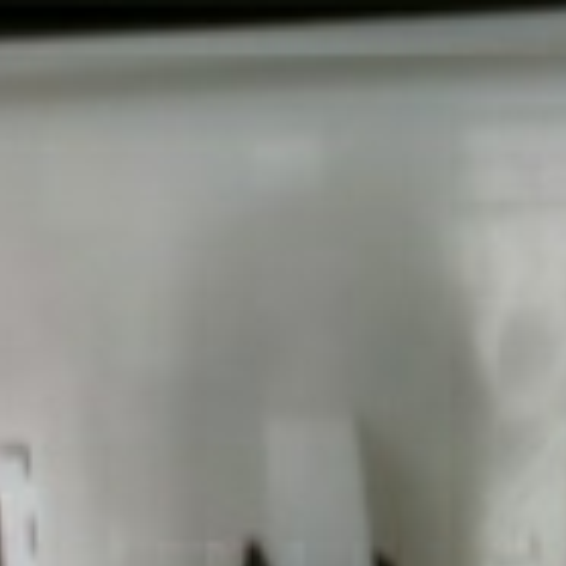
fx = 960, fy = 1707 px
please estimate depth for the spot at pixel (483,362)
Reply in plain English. Seen from the camera, the spot at pixel (483,362) lies at a depth of 8.0 centimetres.
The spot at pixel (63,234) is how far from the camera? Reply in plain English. In camera coordinates, the spot at pixel (63,234) has a depth of 7.5 centimetres.
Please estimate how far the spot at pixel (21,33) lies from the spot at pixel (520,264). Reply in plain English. The segment joining the spot at pixel (21,33) and the spot at pixel (520,264) has a length of 8.2 centimetres.
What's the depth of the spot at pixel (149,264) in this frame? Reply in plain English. Relative to the camera, the spot at pixel (149,264) sits at a depth of 7.6 centimetres.
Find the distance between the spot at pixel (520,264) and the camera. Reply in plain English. In this image, the depth of the spot at pixel (520,264) is roughly 7.8 centimetres.
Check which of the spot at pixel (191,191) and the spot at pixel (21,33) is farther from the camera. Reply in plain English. Seen from the camera, of the spot at pixel (191,191) and the spot at pixel (21,33) the further one is the spot at pixel (21,33).
